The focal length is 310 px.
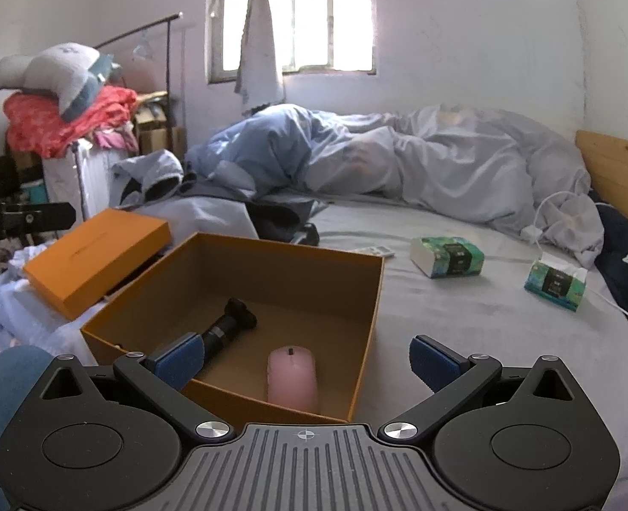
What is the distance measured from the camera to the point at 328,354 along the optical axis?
1.242 ft

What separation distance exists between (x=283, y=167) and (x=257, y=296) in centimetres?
61.5

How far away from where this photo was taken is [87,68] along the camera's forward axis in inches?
35.00

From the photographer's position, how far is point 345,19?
122.6 centimetres

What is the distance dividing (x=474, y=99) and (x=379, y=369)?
4.259ft

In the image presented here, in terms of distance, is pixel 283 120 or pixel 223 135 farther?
pixel 223 135

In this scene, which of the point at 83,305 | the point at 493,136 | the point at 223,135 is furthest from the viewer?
the point at 223,135

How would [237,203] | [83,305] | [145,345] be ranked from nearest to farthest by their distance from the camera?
[145,345]
[83,305]
[237,203]

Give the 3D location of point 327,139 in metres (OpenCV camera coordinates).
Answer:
(0.049, -0.399, 1.055)

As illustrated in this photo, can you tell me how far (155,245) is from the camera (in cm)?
57.4

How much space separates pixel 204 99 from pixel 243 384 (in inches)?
61.73

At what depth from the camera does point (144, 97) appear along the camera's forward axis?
1.237 metres

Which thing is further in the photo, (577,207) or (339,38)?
(339,38)

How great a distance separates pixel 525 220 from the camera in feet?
2.482

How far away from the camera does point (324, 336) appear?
1.336 feet

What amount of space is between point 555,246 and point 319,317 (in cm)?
72.2

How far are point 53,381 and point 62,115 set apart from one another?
1.256 m

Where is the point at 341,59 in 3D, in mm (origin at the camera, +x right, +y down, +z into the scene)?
(136, -931, 1325)

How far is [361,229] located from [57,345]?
667 mm

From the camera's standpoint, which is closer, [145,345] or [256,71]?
[145,345]

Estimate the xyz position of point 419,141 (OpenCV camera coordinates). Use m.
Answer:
(0.344, -0.373, 0.966)

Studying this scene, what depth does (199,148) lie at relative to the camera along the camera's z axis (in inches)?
52.23

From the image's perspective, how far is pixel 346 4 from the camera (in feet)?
3.894
